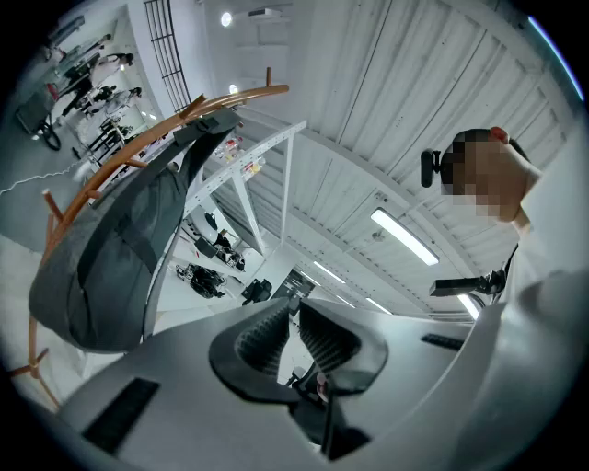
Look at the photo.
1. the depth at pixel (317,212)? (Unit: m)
About 3.11 meters
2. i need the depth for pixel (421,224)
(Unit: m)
About 1.43 meters
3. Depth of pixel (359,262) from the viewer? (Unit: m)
About 3.27 meters
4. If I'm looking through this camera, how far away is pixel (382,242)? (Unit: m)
About 2.50 meters
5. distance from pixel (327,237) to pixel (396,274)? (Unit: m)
About 2.04 meters
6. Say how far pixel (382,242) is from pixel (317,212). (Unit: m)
About 1.54 meters
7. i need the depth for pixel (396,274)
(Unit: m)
About 2.97 meters
